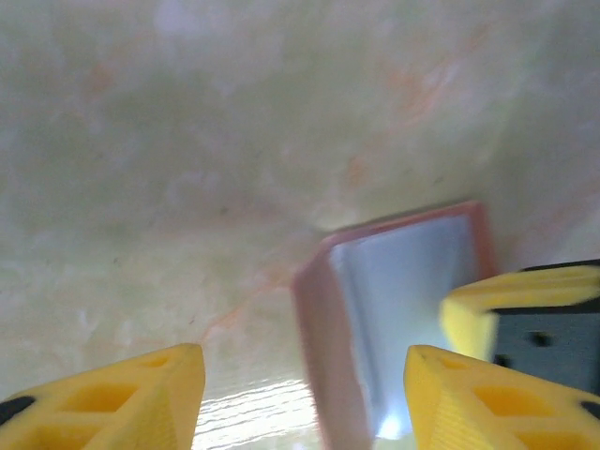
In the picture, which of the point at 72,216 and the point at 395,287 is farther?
the point at 395,287

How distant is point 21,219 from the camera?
15.9 cm

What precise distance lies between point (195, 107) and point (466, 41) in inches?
5.44

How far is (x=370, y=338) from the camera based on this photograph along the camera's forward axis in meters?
0.18

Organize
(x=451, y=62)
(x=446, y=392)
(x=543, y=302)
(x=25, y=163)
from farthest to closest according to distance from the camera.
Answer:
(x=451, y=62) → (x=25, y=163) → (x=543, y=302) → (x=446, y=392)

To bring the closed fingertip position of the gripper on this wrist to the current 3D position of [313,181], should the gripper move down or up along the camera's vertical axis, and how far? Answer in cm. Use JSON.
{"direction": "up", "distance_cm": 5.0}

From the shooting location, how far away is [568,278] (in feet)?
0.48

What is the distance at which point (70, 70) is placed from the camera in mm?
159

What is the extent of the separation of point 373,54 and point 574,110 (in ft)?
0.37

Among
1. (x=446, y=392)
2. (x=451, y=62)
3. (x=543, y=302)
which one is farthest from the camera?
(x=451, y=62)

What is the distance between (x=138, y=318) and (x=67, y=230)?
0.164ft

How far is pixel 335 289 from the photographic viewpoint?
180mm

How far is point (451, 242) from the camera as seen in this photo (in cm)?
18.7

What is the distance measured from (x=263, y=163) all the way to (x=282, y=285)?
0.191 feet

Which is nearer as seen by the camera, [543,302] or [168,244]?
[543,302]

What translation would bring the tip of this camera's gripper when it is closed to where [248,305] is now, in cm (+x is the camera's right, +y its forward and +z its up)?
(-2.5, 7.9, -0.8)

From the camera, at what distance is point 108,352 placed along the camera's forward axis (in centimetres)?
16.6

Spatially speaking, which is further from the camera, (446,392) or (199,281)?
(199,281)

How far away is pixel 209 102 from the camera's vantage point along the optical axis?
168 mm

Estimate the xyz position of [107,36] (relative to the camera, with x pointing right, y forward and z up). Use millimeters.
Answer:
(-85, 161, 83)

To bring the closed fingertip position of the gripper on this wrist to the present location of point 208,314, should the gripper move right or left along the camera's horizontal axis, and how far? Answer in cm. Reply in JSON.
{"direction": "left", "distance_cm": 4.4}

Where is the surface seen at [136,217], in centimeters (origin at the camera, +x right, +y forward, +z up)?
(-7.4, 16.6, 0.3)

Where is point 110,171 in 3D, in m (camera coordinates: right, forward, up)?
(-0.085, 0.163, 0.024)

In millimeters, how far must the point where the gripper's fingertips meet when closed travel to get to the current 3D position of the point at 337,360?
95

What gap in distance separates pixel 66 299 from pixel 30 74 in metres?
0.10

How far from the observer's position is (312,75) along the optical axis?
0.571 feet

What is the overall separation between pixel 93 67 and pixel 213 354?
0.14m
